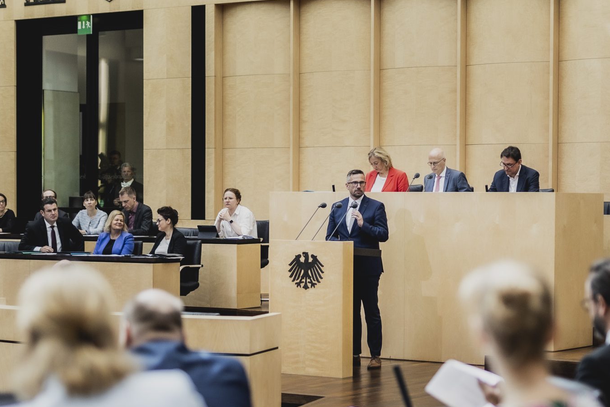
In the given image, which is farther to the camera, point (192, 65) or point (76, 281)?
point (192, 65)

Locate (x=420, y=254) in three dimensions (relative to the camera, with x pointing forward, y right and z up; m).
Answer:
(9.39, 0.91, -0.41)

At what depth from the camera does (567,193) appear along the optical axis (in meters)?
8.71

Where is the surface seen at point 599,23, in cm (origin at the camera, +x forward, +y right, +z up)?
(1237, 307, 187)

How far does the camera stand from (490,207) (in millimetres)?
9080

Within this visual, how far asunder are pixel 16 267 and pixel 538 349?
9.91 metres

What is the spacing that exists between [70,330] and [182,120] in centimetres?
1269

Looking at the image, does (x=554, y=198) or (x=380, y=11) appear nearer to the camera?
(x=554, y=198)

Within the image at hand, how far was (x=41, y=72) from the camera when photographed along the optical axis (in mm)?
16274

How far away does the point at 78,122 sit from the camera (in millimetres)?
16338

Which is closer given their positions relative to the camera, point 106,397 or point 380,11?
point 106,397

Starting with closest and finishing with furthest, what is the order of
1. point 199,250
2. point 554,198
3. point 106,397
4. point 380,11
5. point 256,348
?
point 106,397, point 256,348, point 554,198, point 199,250, point 380,11

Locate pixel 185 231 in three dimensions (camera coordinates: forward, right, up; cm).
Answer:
(1272, -127, -30)

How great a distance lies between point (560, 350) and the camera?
8998mm

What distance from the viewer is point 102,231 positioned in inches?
550

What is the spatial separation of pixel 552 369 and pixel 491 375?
11.7 ft

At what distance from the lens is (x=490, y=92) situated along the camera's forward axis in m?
13.0

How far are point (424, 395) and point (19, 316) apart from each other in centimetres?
572

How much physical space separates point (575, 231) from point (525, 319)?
7.05 m

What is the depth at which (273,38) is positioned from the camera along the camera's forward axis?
14.4 m

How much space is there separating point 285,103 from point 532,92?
121 inches

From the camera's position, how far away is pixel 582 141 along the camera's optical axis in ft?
41.0

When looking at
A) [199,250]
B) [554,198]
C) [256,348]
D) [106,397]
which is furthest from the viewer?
[199,250]
